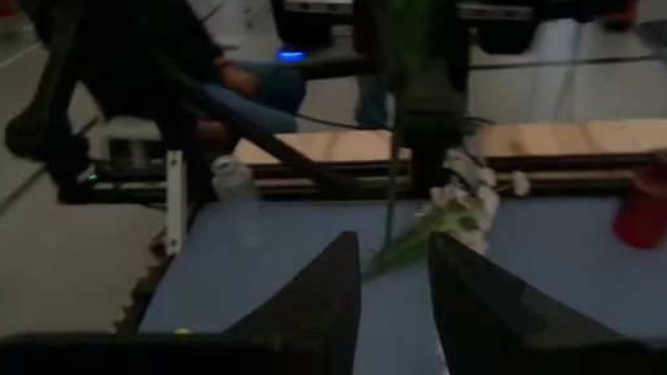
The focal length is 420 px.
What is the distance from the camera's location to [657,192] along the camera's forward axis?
1.445 feet

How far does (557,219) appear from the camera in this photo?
1.779ft

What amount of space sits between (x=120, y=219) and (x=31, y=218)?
0.518m

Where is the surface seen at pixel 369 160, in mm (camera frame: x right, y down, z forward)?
(59, -44, 679)

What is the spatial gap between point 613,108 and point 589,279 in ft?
6.726

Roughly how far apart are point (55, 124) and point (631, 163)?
0.865 meters

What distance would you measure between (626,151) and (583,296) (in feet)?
0.898

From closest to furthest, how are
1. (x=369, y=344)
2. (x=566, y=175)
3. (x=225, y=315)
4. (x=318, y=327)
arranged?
1. (x=318, y=327)
2. (x=369, y=344)
3. (x=225, y=315)
4. (x=566, y=175)

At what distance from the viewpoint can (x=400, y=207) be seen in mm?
609

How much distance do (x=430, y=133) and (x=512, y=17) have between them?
25.9 centimetres

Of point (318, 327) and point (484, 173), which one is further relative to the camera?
point (484, 173)

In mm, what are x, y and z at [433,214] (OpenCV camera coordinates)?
(137, 36, 562)

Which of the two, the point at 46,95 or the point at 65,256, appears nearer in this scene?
the point at 46,95

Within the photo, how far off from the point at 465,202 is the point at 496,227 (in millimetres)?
54

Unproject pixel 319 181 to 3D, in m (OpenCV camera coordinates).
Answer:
(-0.020, -0.010, 0.626)

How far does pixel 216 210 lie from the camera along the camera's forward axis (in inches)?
26.38

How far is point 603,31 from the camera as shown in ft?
8.925

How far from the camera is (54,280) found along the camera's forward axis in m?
1.825

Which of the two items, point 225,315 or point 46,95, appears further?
point 46,95

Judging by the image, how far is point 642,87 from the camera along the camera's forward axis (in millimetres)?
2168

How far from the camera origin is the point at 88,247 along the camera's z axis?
1940mm

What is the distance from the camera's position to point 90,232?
6.644 feet

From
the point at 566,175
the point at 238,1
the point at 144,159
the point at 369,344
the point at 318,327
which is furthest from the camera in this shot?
the point at 238,1
